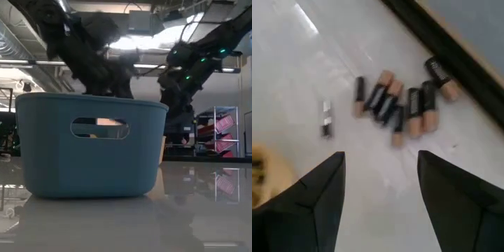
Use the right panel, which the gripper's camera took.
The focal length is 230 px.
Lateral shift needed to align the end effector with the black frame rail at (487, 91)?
10.5 centimetres right
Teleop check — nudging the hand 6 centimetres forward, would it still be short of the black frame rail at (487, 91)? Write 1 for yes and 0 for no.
1
